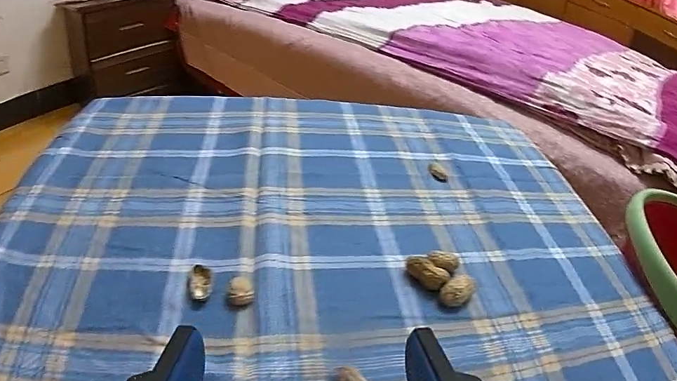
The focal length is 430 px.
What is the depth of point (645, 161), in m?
0.644
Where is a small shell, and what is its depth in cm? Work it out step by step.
Location: (418, 268)
Endpoints: (409, 257), (442, 285)
Span in pixels = √((442 - 409)² + (285 - 257)²) = 43 px
True span ≈ 3.0 cm
Distance = focal length · true span / span in pixels = 430 · 3.0 / 43 = 30.0 cm
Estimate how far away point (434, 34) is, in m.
1.044
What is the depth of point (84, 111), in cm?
46.2
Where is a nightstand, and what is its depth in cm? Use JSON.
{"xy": [122, 43], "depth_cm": 149.2}
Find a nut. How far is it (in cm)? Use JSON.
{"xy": [457, 290], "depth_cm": 27.0}
